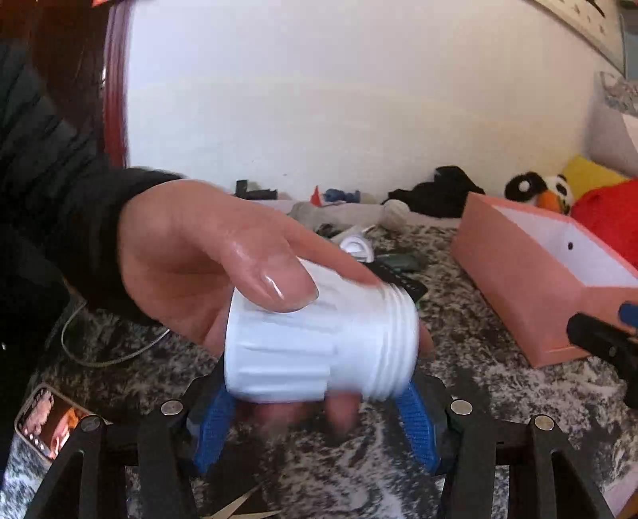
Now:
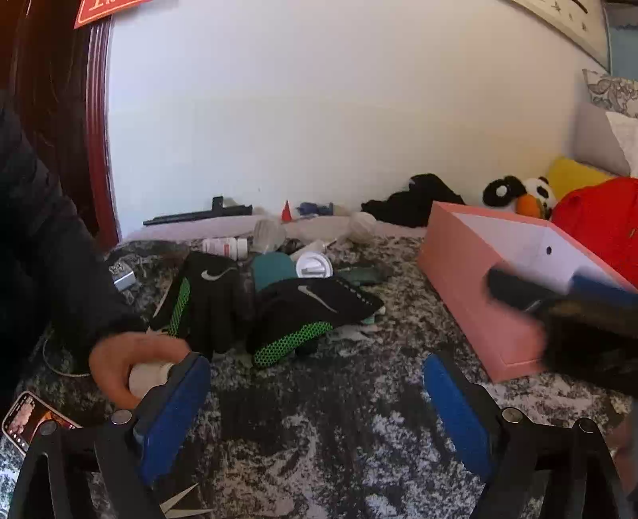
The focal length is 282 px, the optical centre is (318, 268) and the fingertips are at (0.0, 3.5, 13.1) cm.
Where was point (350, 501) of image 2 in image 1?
[422, 486]
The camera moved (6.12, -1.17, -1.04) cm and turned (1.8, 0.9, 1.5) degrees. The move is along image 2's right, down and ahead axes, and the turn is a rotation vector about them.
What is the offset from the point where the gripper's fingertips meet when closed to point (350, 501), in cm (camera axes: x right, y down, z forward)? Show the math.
Same point in image 1: (422, 486)
Lens distortion: too large to triangulate
Depth ≈ 17.6 cm
Right of the camera ≈ 2.6 cm
Down from the camera ≈ 19.6 cm
From the fingertips = (right, down, depth) - fingertips = (2.6, 19.6, 17.6) - (0.0, 3.5, 13.1) = (2.6, 16.1, 4.5) cm
Would the fingertips close on that exact spot? no
